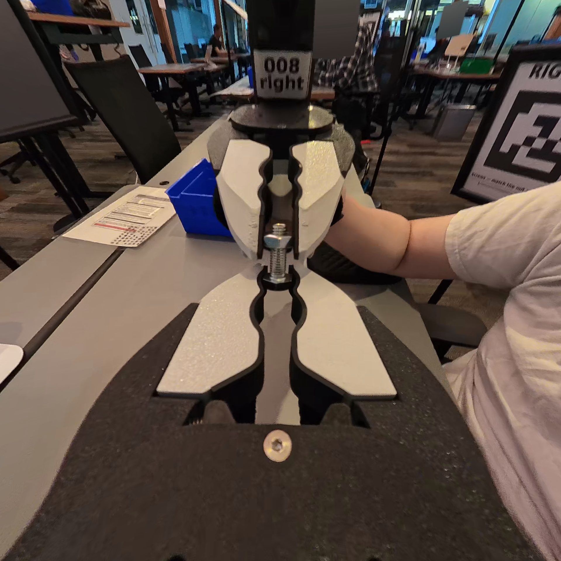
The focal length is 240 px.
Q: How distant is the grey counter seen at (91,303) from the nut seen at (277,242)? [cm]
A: 44.3 centimetres
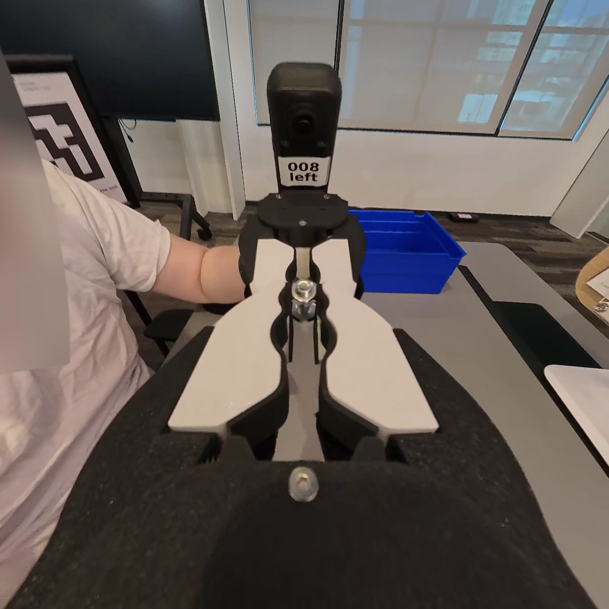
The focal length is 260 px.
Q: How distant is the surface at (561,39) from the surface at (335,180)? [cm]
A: 201.3 centimetres
